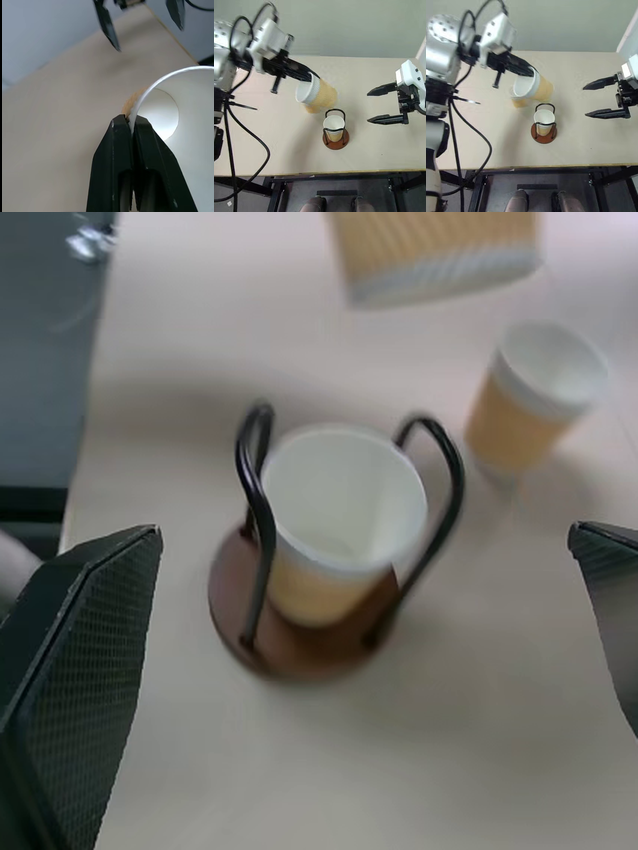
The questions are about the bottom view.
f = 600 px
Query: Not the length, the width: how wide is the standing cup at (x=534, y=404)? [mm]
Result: 59 mm wide.
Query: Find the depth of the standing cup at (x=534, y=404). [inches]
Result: 13.6 in.
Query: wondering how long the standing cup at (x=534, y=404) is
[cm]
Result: Probably 10.1 cm.
